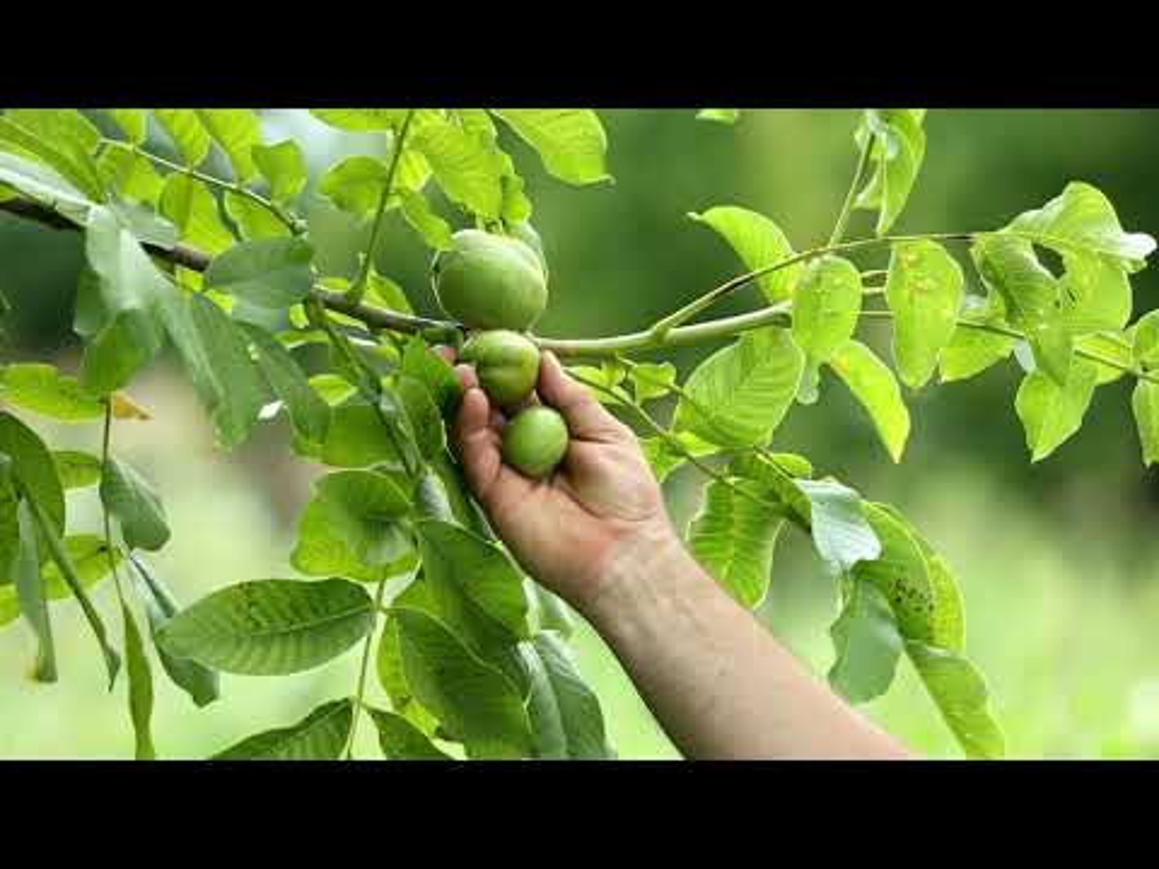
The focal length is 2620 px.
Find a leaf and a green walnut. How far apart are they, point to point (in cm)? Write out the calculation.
Leaf: at (271, 626), depth: about 109.2 cm
Green walnut: at (491, 281), depth: about 117.5 cm
Gap in the image plane: about 17.3 cm
Depth gap = 117.5 - 109.2 = 8.3 cm
Straight-line distance = sqrt(gap in the image plane^2 + depth gap^2) = sqrt(17.3^2 + 8.3^2) = 19.2 cm
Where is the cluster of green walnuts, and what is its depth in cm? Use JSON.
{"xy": [501, 334], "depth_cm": 115.9}
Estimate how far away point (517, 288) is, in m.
1.183
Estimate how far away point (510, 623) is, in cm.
109.8
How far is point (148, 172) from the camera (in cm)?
123.6
